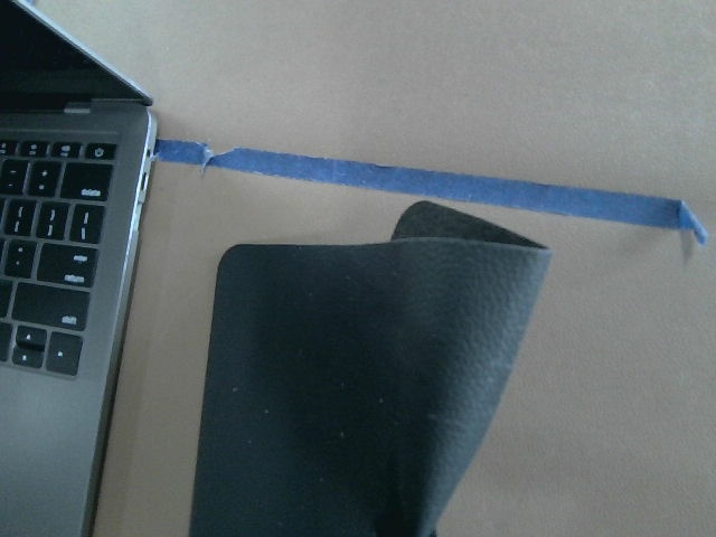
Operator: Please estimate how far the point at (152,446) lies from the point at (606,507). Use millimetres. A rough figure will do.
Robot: 170 millimetres
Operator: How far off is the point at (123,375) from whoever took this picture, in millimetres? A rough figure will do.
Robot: 220 millimetres
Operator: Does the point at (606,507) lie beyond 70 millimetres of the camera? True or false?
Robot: true
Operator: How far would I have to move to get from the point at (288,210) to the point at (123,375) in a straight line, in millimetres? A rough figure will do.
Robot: 100 millimetres
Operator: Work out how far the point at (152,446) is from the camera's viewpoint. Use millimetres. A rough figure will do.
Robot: 212 millimetres
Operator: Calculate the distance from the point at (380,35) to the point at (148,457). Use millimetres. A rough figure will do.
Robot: 195 millimetres
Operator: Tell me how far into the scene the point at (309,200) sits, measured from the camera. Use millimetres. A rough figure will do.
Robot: 205 millimetres
